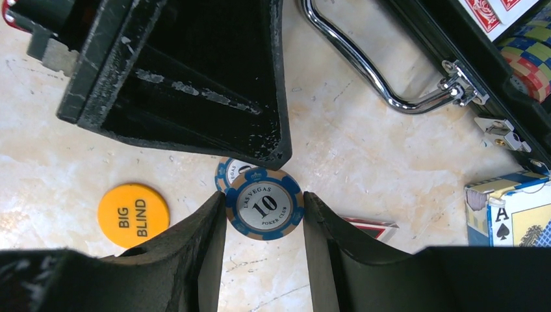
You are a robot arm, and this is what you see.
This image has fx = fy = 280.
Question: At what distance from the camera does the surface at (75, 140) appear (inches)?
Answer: 7.3 in.

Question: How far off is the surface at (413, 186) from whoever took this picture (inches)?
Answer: Estimated at 8.1 in.

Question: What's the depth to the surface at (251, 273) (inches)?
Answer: Approximately 8.4 in.

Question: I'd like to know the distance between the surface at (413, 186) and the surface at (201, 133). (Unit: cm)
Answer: My estimate is 16.6 cm.

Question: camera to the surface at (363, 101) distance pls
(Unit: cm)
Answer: The depth is 18.9 cm.

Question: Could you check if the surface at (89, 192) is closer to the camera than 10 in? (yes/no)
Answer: yes

